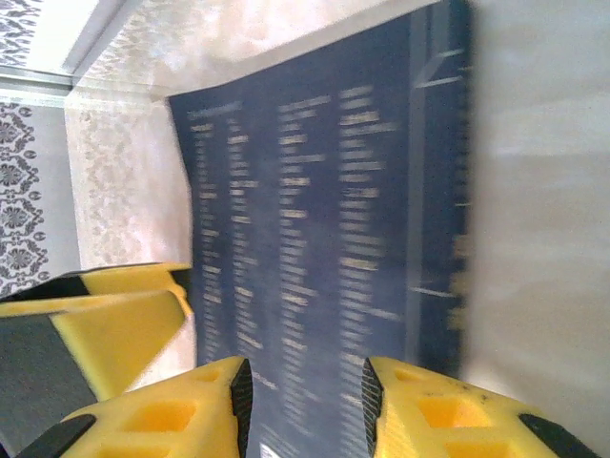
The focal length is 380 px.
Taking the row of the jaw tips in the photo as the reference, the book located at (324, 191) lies above it.
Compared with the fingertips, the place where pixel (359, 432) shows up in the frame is lower.
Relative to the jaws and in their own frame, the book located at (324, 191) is 0.2in to the right, 1.2in up and 1.9in forward.
